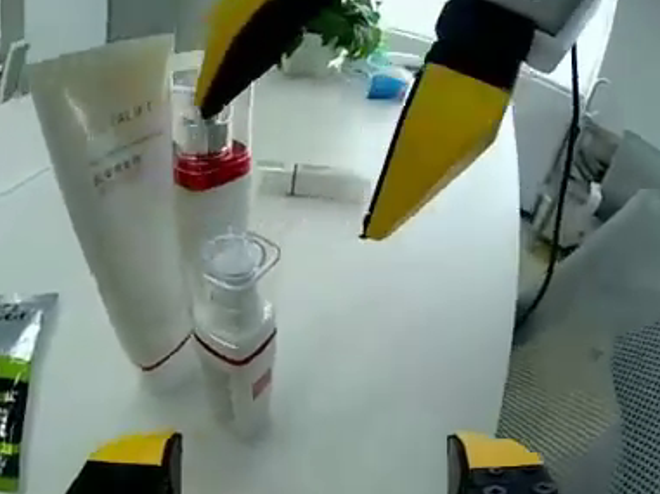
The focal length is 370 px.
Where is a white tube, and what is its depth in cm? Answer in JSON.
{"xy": [103, 99], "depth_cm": 9.5}
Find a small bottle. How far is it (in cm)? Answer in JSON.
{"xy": [236, 331], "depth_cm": 13.1}
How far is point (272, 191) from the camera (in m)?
0.393
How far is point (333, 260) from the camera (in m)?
0.319
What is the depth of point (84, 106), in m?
0.090
